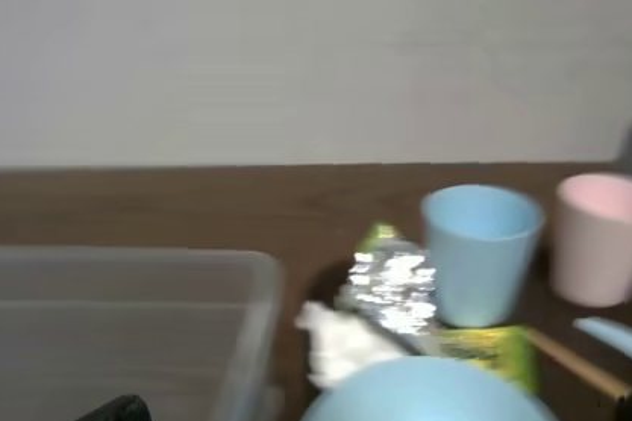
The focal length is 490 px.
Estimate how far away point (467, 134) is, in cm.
60.4
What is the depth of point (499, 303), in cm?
33.9
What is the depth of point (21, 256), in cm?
25.4
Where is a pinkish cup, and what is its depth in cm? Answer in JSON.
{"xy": [591, 261], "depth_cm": 34.8}
